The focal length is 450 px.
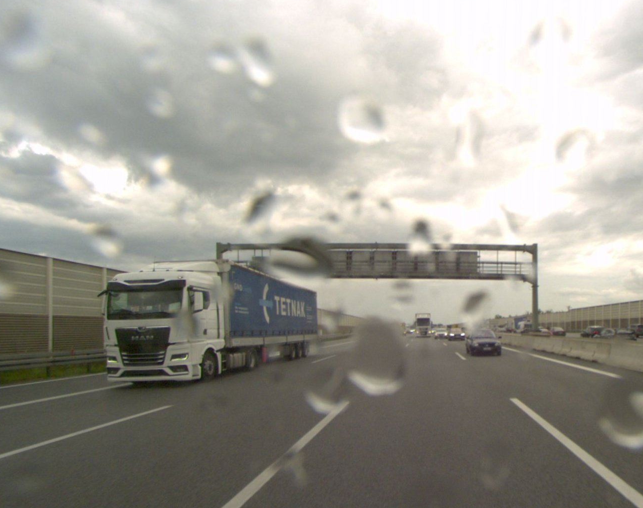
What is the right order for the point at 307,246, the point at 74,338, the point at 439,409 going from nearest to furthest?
the point at 439,409
the point at 74,338
the point at 307,246

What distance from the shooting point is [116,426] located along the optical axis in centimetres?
895

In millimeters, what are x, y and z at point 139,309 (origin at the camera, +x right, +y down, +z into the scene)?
(-5478, 1871, 15853)

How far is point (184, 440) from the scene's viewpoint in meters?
7.37

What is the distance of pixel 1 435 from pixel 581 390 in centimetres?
1190

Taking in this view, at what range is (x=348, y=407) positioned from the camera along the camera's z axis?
30.9 feet

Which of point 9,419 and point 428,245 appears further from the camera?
point 428,245

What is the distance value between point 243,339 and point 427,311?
203 feet

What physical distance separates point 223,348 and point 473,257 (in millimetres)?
26076

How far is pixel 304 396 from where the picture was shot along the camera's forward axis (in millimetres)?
11484

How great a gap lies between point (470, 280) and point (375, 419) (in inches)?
1206

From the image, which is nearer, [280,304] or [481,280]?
[280,304]

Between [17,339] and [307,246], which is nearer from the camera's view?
[17,339]

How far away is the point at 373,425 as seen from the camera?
7.39 m

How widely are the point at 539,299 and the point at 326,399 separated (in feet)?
97.8

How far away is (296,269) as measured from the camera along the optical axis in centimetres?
3853

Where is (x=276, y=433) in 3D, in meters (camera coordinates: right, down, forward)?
(-0.70, 2.91, 7.37)

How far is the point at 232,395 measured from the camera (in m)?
12.3

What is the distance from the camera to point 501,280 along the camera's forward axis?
3540 centimetres

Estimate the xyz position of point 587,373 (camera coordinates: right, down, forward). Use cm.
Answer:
(881, 381, 1320)

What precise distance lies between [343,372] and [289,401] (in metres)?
6.53

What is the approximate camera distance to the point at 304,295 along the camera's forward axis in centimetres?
2654

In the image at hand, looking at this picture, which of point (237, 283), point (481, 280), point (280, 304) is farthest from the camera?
point (481, 280)
